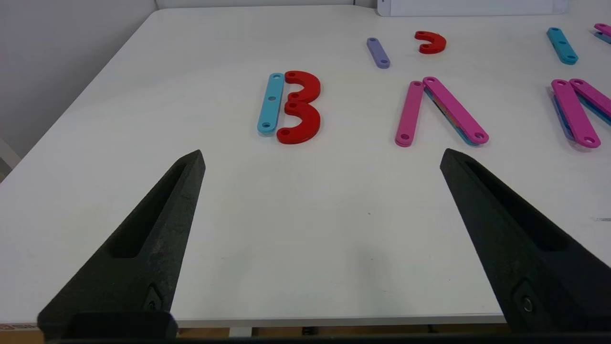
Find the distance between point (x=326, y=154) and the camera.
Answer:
31 centimetres
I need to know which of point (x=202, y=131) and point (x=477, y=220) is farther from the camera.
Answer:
point (x=202, y=131)
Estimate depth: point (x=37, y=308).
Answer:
21 centimetres
